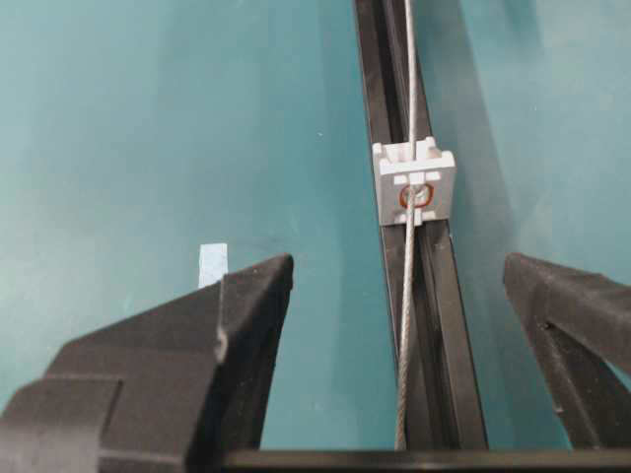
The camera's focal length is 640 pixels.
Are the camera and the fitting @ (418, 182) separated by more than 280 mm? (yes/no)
No
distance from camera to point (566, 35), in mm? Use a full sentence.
From the lens, point (566, 35) is about 265 mm away.
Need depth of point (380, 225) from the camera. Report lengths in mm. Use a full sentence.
From where the picture was taken, point (380, 225) is about 187 mm away.
